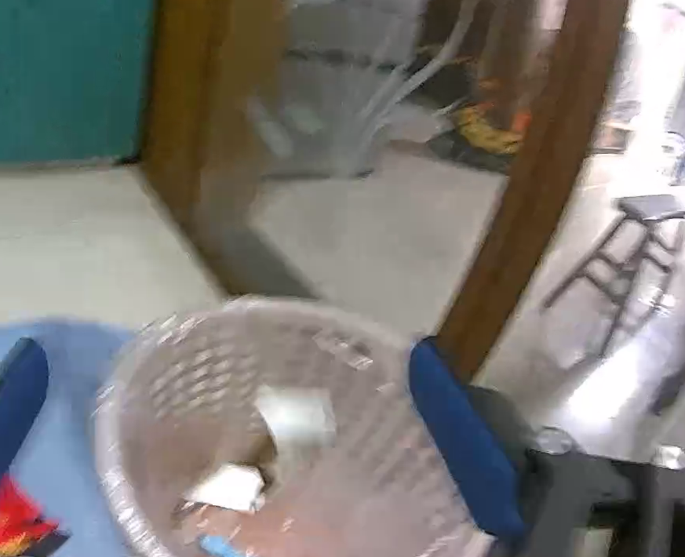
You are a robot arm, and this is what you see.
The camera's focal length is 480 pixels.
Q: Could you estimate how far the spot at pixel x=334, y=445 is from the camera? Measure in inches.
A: Roughly 16.9 inches from the viewpoint.
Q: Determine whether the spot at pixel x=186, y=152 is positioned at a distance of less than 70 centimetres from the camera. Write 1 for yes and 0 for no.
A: 0
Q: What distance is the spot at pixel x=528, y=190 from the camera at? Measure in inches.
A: Depth: 21.3 inches.
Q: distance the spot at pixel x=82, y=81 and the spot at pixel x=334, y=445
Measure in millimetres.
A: That's roughly 1356 millimetres.
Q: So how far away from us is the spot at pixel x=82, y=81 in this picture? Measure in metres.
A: 1.237 metres or so.
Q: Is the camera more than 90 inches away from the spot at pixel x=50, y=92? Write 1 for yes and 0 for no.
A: 0
